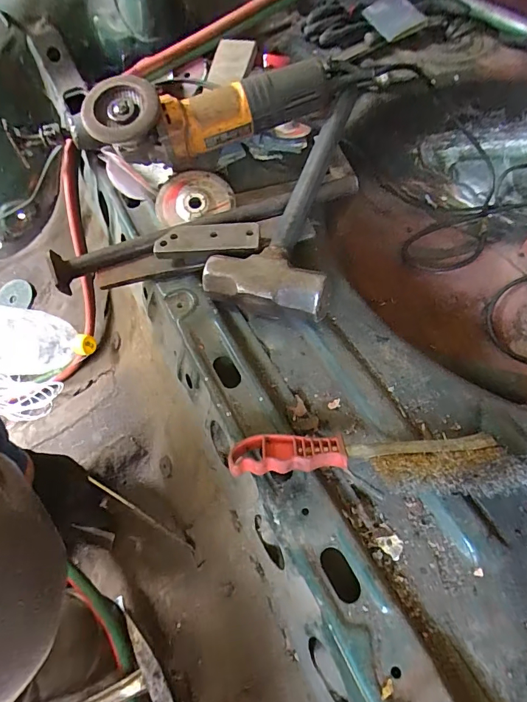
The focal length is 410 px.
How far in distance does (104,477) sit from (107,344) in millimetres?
209

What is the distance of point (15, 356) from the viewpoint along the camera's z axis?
0.70m

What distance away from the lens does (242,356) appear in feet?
1.36

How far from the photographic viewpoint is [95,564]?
0.55 meters

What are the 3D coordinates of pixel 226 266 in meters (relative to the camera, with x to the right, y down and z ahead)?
(-0.038, -0.085, 0.411)

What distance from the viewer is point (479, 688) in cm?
27.2

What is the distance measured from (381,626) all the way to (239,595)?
7.58 inches

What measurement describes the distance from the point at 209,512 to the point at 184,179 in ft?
1.30

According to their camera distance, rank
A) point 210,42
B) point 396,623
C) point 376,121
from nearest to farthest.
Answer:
point 396,623 < point 210,42 < point 376,121

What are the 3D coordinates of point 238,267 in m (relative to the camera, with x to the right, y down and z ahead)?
(-0.025, -0.083, 0.408)

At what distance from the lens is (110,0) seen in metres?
0.60

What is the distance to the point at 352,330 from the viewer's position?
0.41 meters

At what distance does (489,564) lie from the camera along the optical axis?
303mm

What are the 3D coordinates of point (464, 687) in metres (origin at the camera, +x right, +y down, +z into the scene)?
(0.134, 0.225, 0.273)

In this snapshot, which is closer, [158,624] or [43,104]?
[158,624]

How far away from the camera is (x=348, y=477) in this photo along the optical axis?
1.139 feet

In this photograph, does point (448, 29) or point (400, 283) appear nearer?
point (400, 283)

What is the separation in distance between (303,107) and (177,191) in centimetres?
18.6

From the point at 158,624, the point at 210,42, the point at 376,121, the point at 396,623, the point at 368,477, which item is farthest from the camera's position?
the point at 376,121

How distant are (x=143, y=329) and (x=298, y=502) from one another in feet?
1.07

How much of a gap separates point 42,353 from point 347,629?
627 mm

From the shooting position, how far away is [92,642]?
46.9cm

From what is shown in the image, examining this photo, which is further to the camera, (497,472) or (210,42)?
(210,42)
